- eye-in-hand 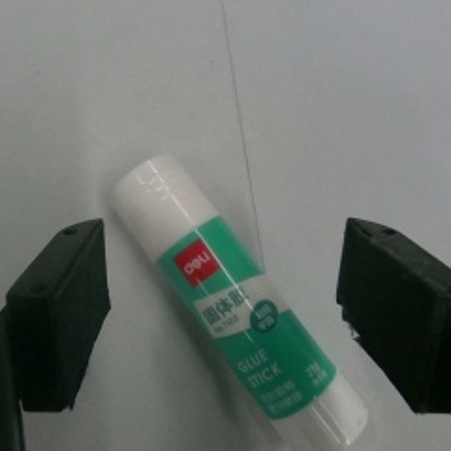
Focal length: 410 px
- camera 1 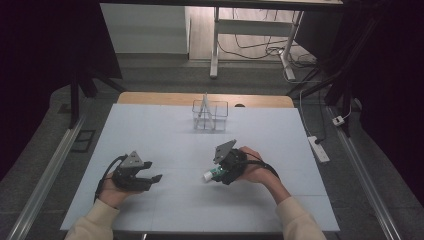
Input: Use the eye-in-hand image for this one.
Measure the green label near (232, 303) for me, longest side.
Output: 0.055 m
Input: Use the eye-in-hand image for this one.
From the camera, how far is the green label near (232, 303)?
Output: 0.114 m
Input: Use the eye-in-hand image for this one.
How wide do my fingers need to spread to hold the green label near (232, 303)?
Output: 0.021 m
